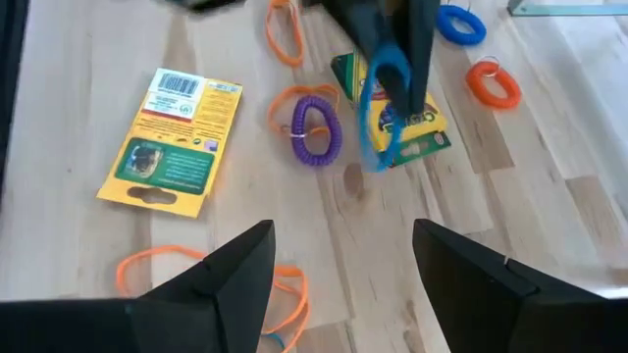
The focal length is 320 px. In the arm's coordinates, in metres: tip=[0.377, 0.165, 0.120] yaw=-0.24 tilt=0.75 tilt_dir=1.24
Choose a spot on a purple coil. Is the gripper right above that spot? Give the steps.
Purple coil: pixel (308, 102)
Where the gripper would land: (320, 267)
Error right in the picture: about -0.011 m
Error up in the picture: about 0.127 m
Picture right, in the arm's axes = (cos(yaw), sin(yaw)) = (cos(-0.24), sin(-0.24)) = (0.971, -0.238)
Picture up, in the arm's axes = (-sin(yaw), cos(yaw)) = (0.238, 0.971)
Move = error right * picture right + error up * picture up = -0.011 * (0.971, -0.238) + 0.127 * (0.238, 0.971) = (0.020, 0.126) m
Goal = tip + move = (0.377, 0.165) + (0.020, 0.126) = (0.397, 0.291) m
Distance to move = sqrt(0.020^2 + 0.126^2) = 0.128 m
Lined up (within 0.02 m)? 0.128 >= 0.02, so no
